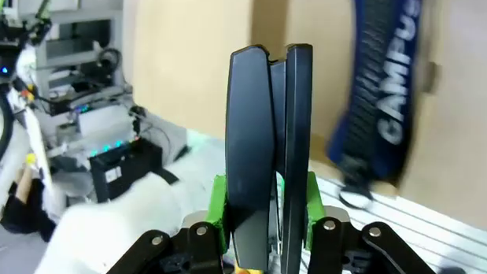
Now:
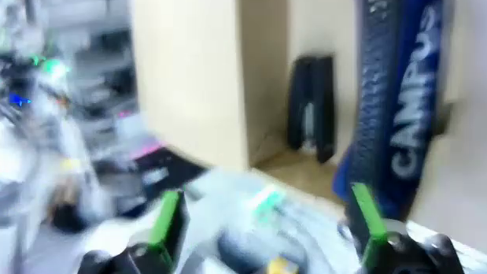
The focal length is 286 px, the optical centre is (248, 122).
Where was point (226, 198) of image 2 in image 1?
[204, 182]
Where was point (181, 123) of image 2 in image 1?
[176, 92]
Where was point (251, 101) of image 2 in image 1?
hidden
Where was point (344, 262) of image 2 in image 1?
hidden
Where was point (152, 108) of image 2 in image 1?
[142, 80]
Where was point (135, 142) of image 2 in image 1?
[94, 139]
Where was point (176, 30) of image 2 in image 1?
out of view
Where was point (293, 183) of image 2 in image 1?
hidden
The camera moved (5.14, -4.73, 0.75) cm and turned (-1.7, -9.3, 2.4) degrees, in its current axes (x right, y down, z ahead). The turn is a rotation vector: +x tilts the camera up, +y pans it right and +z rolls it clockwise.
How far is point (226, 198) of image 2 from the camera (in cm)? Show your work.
In image 1: (204, 182)
Lens distortion: small
With the camera's turn undone = (204, 182) rotated by (1.7, 9.3, -2.4) degrees = (253, 173)
Disparity in x = 253 - 226 = 27 px
Pixels from centre = 253 - 248 = 5 px
Depth = (focal length * move right - pixels from centre * move ahead) / disparity = (286 * 5.14 - 5 * 0.75) / 27 = (1470.04 - 3.75) / 27 = 1466.29 / 27 = 54.3 cm
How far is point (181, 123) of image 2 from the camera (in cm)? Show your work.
In image 1: (176, 92)
Lens distortion: small
With the camera's turn undone = (176, 92) rotated by (1.7, 9.3, -2.4) degrees = (222, 86)
Disparity in x = 222 - 181 = 41 px
Pixels from centre = 222 - 248 = -26 px
Depth = (focal length * move right - pixels from centre * move ahead) / disparity = (286 * 5.14 - (-26) * 0.75) / 41 = (1470.04 - (-19.5)) / 41 = 1489.54 / 41 = 36.3 cm
